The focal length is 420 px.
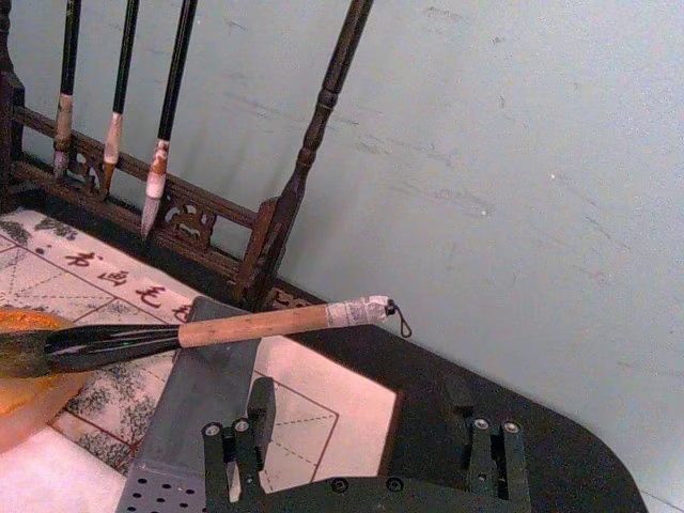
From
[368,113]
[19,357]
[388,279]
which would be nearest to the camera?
[19,357]

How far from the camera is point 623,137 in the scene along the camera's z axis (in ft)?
1.096

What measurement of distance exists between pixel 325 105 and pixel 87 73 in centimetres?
33.1

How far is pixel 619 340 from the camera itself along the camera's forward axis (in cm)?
39.3

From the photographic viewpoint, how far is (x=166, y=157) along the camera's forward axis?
306 millimetres

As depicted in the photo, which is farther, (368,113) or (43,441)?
(368,113)

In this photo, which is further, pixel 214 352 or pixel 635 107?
pixel 635 107

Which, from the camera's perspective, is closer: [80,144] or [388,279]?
[80,144]

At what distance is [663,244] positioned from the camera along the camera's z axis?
0.354 m

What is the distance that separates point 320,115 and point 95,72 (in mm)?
317

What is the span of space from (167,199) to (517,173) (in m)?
0.295

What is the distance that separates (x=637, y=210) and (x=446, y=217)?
0.514 ft

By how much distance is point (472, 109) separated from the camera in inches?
14.07

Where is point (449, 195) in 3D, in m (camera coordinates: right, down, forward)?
(0.102, -0.057, 0.389)

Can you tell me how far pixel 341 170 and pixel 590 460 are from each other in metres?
0.352

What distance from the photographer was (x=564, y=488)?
335 mm

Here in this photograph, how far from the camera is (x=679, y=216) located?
343 mm

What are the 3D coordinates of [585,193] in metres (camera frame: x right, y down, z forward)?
(0.210, -0.054, 0.356)

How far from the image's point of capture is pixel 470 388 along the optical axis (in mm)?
413

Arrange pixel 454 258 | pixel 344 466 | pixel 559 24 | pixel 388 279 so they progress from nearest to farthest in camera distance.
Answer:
pixel 344 466 < pixel 559 24 < pixel 454 258 < pixel 388 279

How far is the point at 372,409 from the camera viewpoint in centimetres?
33.5

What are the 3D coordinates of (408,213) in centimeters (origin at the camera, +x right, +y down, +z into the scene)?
(6.7, -4.2, 40.5)

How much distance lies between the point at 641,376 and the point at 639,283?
0.321 ft
